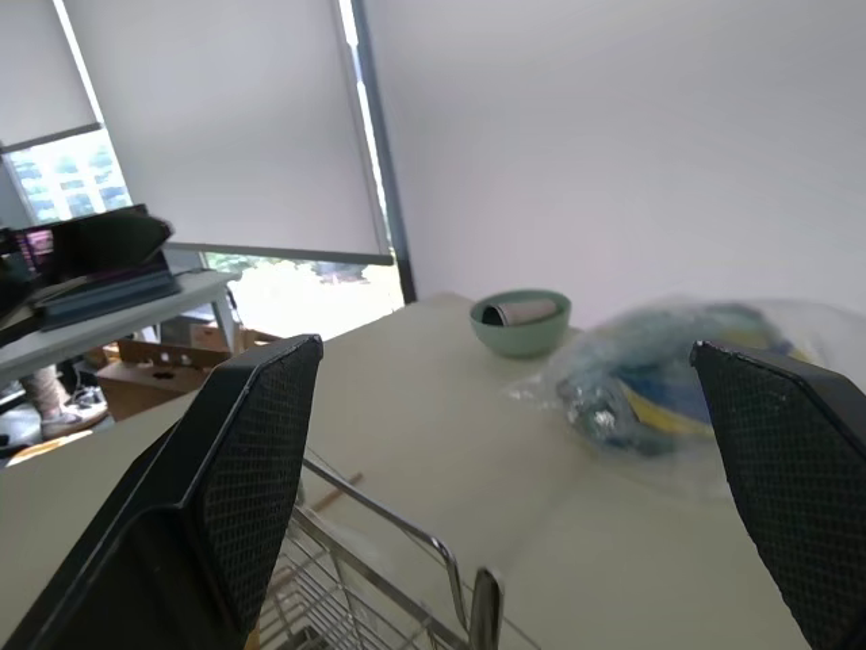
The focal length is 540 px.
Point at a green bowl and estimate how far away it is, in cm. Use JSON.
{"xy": [491, 335], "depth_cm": 66.9}
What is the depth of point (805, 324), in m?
0.484
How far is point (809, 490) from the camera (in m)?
0.071
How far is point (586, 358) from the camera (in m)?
0.517
